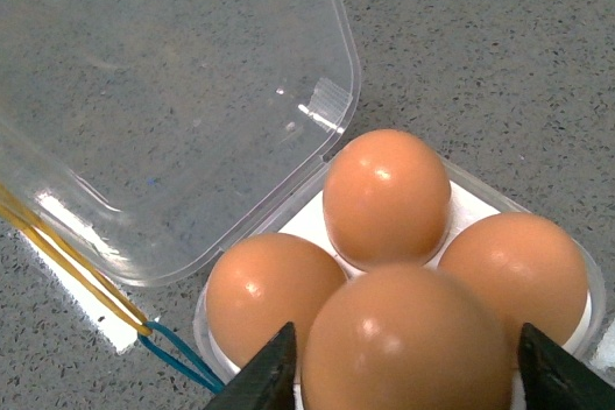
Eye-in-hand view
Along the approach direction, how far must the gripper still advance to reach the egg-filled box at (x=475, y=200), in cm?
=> 5.2 cm
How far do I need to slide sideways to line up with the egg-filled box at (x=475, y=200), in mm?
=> right: 27 mm
